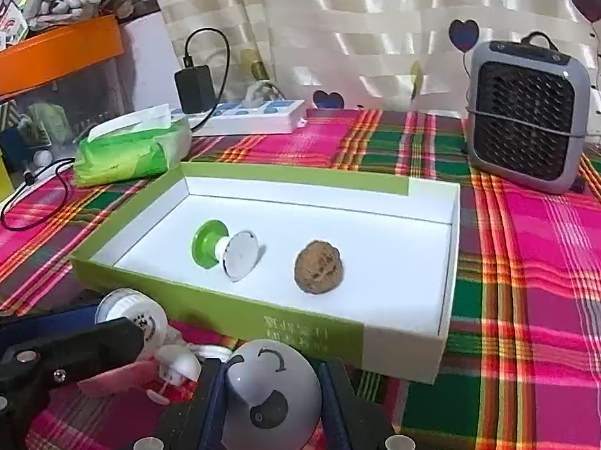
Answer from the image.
Cropping in from just one edge, from which edge, bottom or top, would the brown ball near x=319, y=265 survive longer than the panda ball near x=272, y=416? -> Bottom.
Suppose a sound pulse were emitted from the camera. Which would it hit later, the panda ball near x=272, y=416 or the brown ball near x=319, y=265? -> The brown ball.
Suppose a depth sensor read the brown ball near x=319, y=265 as exactly as far away as the panda ball near x=272, y=416, and the reading for the panda ball near x=272, y=416 was accurate. Was the reading for the brown ball near x=319, y=265 too low or too high? -> Too low.
